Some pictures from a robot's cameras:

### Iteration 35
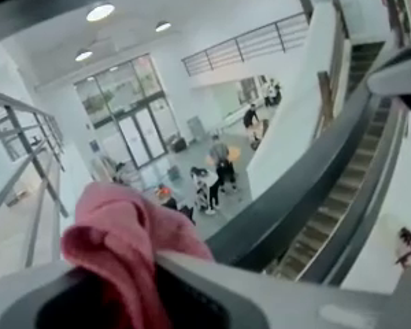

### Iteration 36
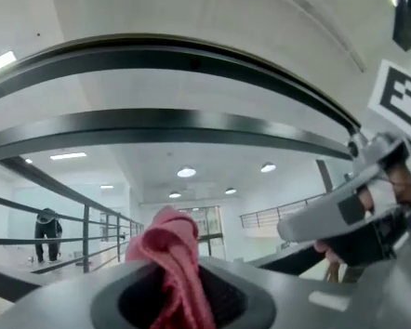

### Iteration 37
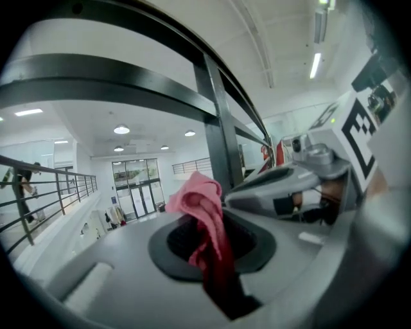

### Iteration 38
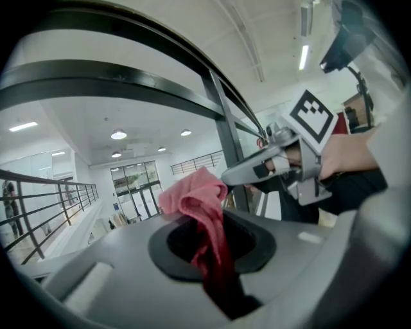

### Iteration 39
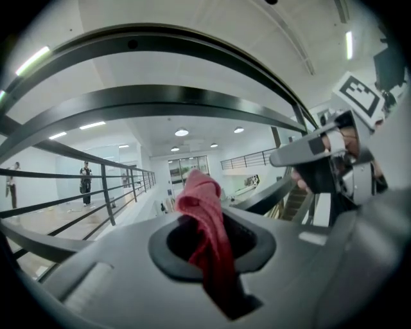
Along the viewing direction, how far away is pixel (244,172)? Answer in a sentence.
The distance between the lens and pixel (244,172) is 20.6 feet.
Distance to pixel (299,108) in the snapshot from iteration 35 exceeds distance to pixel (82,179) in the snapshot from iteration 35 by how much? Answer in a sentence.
With pixel (82,179) in the snapshot from iteration 35 set to zero depth, pixel (299,108) in the snapshot from iteration 35 sits at 4.4 feet.
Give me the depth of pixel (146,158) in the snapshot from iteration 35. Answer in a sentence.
The distance from the camera to pixel (146,158) in the snapshot from iteration 35 comes out to 26.8 feet.
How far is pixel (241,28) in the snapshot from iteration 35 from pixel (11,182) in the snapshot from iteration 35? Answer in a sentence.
The real-world distance between pixel (241,28) in the snapshot from iteration 35 and pixel (11,182) in the snapshot from iteration 35 is approximately 22.5 feet.
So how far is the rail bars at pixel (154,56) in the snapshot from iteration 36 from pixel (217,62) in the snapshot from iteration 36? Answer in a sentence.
Pixel (217,62) in the snapshot from iteration 36 lies at a distance from the rail bars at pixel (154,56) in the snapshot from iteration 36 of about 0.4 feet.
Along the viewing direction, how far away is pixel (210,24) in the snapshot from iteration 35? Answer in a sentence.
The estimated depth of pixel (210,24) in the snapshot from iteration 35 from the camera is 20.5 feet.
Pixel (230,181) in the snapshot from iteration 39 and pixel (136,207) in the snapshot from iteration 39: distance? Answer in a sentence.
The 3D distance between pixel (230,181) in the snapshot from iteration 39 and pixel (136,207) in the snapshot from iteration 39 comes to 27.2 feet.
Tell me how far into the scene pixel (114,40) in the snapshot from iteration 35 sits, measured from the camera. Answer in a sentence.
The image puts pixel (114,40) in the snapshot from iteration 35 at a depth of 16.0 feet.
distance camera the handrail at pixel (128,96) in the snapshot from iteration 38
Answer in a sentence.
From the look of it, the handrail at pixel (128,96) in the snapshot from iteration 38 is 0.4 feet from the camera.
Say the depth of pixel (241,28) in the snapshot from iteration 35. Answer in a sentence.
Looking through the camera, pixel (241,28) in the snapshot from iteration 35 is about 18.7 feet away.
